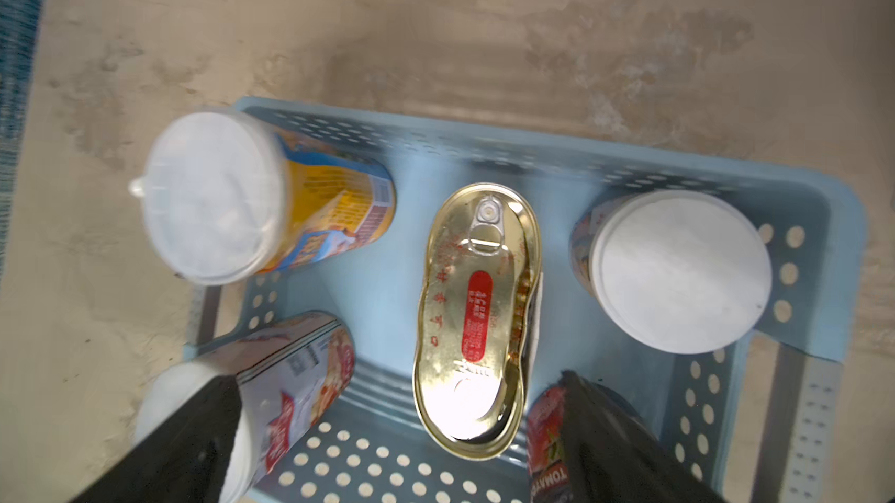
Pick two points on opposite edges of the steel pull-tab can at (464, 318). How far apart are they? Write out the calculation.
Physical span ~ 6.1 cm
Edges: (418, 313), (527, 327)
Apparent span = sqrt((527 - 418)**2 + (327 - 313)**2) = 110 px
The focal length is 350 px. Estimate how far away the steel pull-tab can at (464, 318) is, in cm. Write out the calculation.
Depth = focal length * physical span / apparent span = 350 * 6.1 / 110 = 19.4 cm
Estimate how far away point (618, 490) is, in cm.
7.4
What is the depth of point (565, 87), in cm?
24.0
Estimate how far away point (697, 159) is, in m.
0.146
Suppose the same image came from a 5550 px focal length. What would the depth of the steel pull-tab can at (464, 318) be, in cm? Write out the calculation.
Depth = focal length * physical span / apparent span = 5550 * 6.1 / 110 = 307.8 cm
